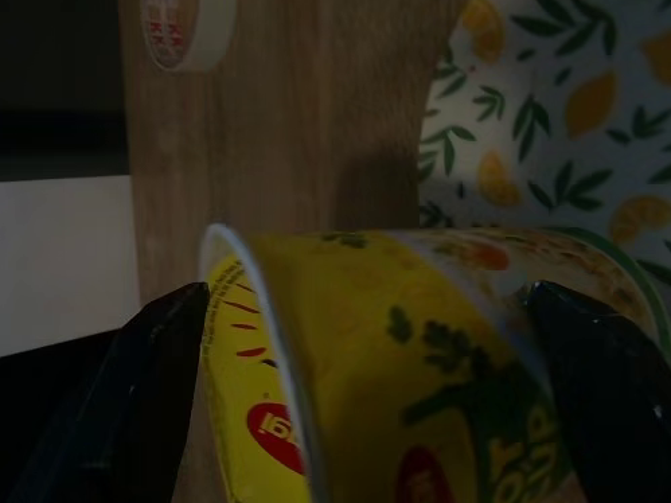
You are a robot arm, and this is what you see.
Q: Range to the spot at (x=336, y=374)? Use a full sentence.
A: In this image, the depth of the spot at (x=336, y=374) is roughly 8.9 centimeters.
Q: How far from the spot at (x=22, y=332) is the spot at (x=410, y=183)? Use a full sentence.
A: The spot at (x=410, y=183) and the spot at (x=22, y=332) sit about 39.4 centimeters from each other.
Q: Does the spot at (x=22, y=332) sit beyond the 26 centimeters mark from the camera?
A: yes
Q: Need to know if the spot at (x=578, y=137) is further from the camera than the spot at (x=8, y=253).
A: no
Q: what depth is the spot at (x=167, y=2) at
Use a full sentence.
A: Relative to the camera, the spot at (x=167, y=2) sits at a depth of 33.5 centimeters.
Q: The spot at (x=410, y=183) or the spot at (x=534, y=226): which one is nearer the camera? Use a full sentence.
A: Between the spot at (x=534, y=226) and the spot at (x=410, y=183), the nearer to the camera turns out to be the spot at (x=534, y=226).
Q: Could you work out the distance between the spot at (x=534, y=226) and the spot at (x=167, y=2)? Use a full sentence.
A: The straight-line distance between the spot at (x=534, y=226) and the spot at (x=167, y=2) is 27.4 centimeters.
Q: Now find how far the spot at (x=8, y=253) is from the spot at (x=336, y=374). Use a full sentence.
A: From the spot at (x=336, y=374) to the spot at (x=8, y=253) it is 43.7 centimeters.
